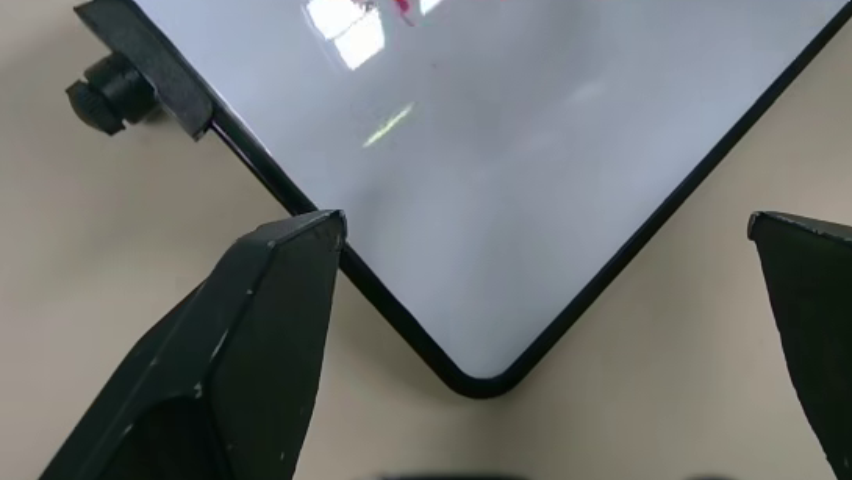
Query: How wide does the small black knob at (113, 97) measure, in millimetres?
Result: 14 mm.
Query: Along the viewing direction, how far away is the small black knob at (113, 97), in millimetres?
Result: 121 mm.
